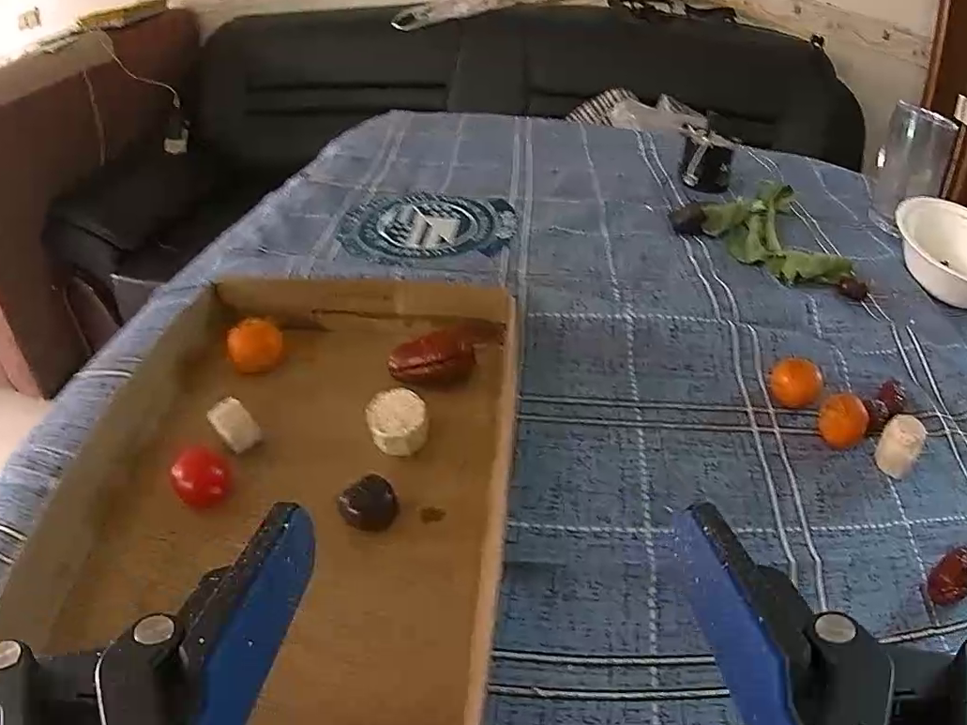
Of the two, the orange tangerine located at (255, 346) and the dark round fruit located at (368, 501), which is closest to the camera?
the dark round fruit
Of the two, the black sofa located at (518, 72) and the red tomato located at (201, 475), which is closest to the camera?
the red tomato
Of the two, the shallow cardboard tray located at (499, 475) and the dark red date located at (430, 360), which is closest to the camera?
the shallow cardboard tray
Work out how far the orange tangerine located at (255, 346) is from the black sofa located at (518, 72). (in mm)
1187 mm
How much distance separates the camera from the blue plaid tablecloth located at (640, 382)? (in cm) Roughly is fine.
34 cm
